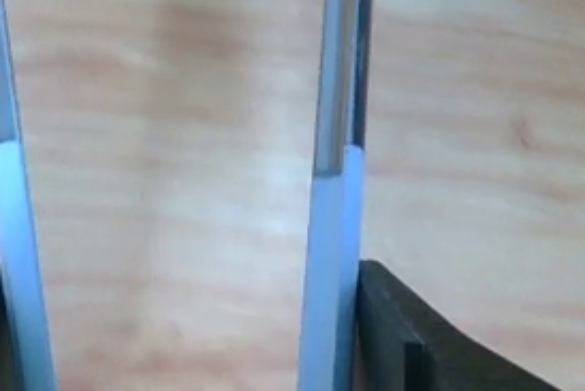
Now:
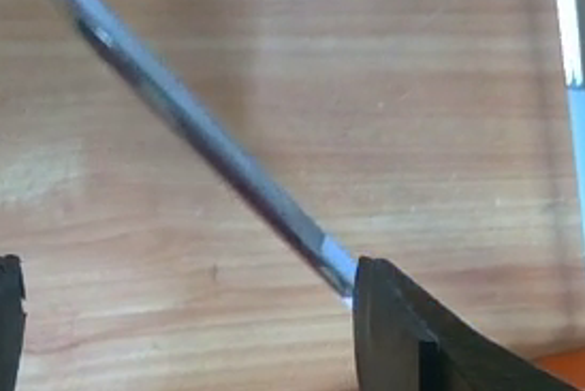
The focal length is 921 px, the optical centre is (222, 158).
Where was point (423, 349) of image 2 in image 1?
on the gripper
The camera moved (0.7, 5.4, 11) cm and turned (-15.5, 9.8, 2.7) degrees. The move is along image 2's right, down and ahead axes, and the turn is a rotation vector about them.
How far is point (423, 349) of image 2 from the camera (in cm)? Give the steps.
Same point in image 1: it moves with the camera, so can't triangulate
Estimated depth: about 10.2 cm
